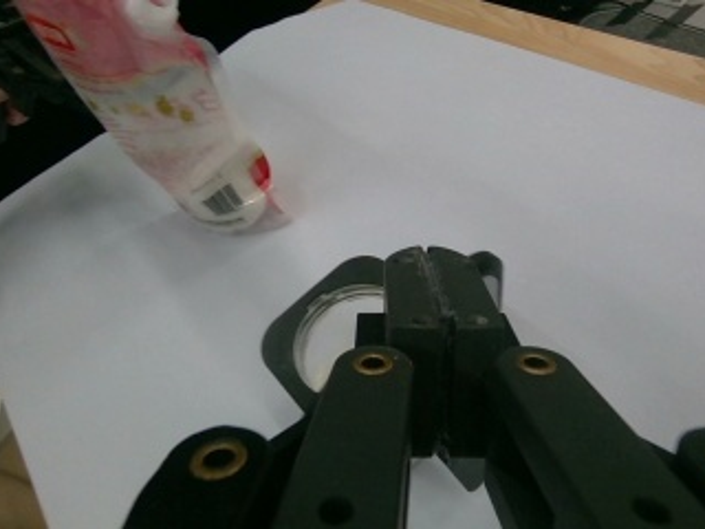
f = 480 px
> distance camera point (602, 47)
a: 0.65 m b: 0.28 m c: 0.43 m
c
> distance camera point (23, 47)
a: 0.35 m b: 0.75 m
a
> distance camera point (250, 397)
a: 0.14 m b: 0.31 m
b
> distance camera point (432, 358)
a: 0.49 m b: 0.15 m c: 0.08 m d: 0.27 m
c
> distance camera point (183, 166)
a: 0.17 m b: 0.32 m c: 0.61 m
b
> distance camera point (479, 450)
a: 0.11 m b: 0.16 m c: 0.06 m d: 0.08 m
d
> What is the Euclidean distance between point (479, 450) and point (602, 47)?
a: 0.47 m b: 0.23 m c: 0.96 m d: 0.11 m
a
